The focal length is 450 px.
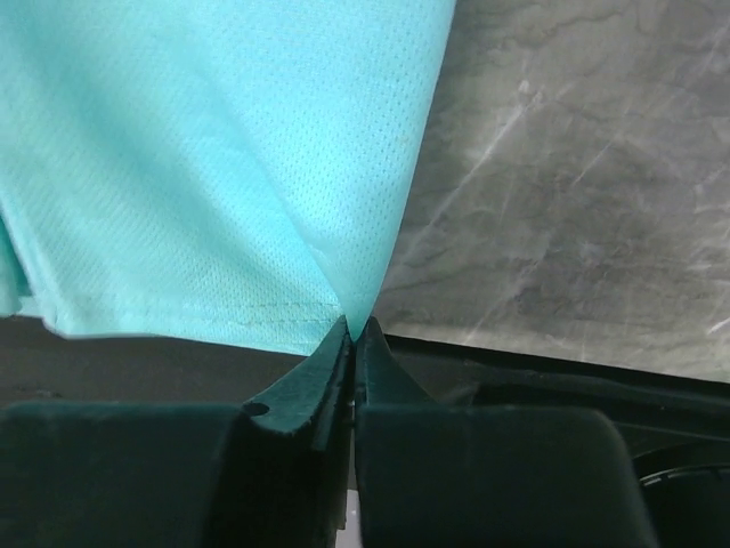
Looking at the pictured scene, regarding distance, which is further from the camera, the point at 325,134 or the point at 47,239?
the point at 47,239

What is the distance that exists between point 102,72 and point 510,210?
0.112 m

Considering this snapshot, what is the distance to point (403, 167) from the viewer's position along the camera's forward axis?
0.374ft

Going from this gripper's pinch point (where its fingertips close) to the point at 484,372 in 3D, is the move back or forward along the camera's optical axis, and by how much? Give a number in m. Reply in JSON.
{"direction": "forward", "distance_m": 0.021}

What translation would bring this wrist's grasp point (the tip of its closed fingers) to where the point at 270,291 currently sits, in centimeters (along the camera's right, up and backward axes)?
(-2.8, 1.2, 0.5)

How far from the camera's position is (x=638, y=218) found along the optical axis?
121mm

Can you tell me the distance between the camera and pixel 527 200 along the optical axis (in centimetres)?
12.2

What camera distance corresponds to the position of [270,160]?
0.118 meters

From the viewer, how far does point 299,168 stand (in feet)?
0.385

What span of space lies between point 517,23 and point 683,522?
17.4 cm

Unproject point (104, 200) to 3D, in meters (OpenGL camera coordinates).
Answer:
(-0.079, 0.021, -0.131)

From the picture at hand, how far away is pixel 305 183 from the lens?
0.391 ft

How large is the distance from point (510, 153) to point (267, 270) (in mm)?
78

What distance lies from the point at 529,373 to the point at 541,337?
2.1 cm

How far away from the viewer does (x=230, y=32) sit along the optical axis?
10.1 cm

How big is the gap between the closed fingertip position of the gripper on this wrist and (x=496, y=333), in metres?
0.049

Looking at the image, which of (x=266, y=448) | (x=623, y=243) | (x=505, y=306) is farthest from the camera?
(x=505, y=306)

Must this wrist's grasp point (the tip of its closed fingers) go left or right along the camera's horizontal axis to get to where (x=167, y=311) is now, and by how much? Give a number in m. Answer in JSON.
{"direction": "left", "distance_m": 0.066}

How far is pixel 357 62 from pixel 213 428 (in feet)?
0.297

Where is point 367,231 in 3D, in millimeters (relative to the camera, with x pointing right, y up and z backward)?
(-2, 11, -124)

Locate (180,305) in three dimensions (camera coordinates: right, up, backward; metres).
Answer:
(-0.066, -0.011, -0.152)

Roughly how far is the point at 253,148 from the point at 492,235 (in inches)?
2.78

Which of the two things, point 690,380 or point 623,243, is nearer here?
point 623,243

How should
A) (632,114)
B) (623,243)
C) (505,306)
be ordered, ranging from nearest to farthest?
(632,114) < (623,243) < (505,306)

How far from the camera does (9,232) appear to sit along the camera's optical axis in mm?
140

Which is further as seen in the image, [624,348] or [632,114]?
[624,348]

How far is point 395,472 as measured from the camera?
3.1 centimetres
